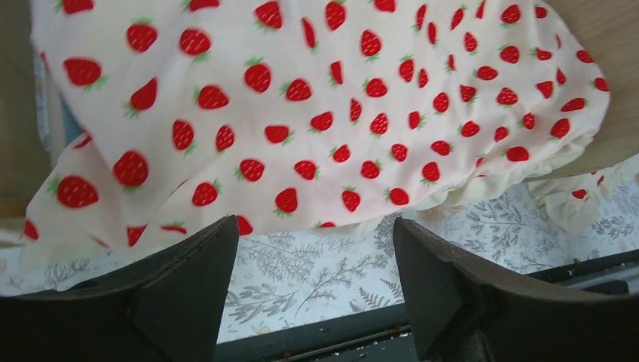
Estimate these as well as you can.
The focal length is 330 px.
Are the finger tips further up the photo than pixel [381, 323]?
yes
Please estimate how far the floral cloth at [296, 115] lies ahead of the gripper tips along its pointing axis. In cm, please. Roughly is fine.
9
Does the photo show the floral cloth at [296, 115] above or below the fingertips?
above
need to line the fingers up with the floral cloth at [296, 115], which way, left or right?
left
